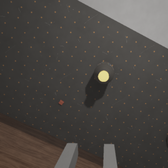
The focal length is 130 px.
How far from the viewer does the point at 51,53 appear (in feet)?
1.786

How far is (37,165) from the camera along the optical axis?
2.041ft

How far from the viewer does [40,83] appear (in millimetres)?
582

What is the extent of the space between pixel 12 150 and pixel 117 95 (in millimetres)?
535

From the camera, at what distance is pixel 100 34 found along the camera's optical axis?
49.4 centimetres

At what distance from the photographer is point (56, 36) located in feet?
1.723

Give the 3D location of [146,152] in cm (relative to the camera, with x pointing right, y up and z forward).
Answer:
(28.9, -31.6, 57.3)

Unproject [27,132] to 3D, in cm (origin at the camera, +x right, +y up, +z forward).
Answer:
(-30.3, -26.5, 77.6)

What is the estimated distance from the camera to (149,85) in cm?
50.2

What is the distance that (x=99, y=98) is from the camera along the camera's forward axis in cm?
55.2

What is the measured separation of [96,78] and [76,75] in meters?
0.148

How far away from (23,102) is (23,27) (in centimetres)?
30.6

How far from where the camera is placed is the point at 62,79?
1.844 ft

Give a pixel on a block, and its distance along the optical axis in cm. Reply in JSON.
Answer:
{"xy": [61, 102], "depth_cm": 57.7}
